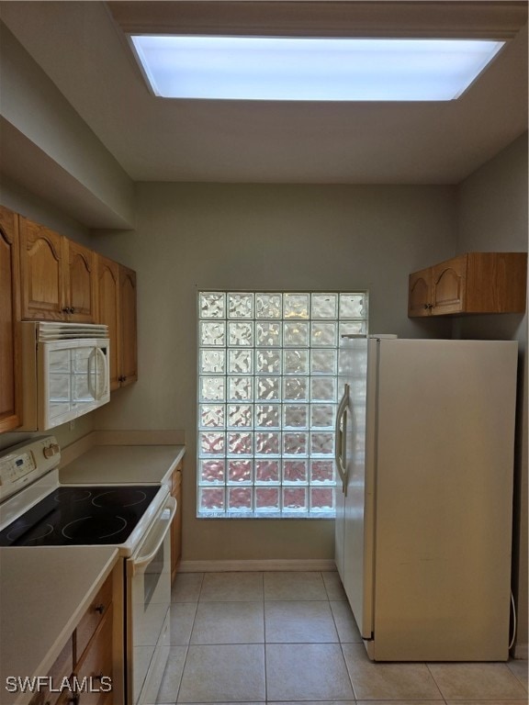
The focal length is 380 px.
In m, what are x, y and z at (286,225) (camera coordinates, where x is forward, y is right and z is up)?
(2.59, 0.15, 0.87)

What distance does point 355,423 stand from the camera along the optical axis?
2045mm

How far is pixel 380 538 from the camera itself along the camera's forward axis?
187 cm

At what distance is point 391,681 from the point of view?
178 centimetres

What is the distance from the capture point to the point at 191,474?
262 centimetres

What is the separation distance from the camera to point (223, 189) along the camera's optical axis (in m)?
2.57

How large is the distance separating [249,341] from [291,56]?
5.45 feet

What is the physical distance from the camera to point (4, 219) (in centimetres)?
122

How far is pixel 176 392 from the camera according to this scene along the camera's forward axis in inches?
103

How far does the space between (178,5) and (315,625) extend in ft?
9.25

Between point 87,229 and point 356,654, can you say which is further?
point 87,229

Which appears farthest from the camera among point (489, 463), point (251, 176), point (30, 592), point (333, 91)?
point (251, 176)

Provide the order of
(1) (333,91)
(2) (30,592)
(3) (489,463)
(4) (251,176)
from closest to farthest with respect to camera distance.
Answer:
(2) (30,592) → (1) (333,91) → (3) (489,463) → (4) (251,176)

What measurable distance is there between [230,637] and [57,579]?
1.29 meters

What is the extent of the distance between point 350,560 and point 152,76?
2.55m

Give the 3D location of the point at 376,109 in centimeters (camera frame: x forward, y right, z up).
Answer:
(170, 50, 109)

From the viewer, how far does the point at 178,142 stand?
2.01 meters

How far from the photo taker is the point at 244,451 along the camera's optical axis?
2.69 metres

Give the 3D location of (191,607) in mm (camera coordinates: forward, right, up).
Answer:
(2264, -438, -1530)

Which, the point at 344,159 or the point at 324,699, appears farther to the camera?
the point at 344,159

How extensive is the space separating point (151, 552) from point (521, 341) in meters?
2.00

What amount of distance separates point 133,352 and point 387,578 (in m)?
1.98

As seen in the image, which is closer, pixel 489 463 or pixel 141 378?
pixel 489 463
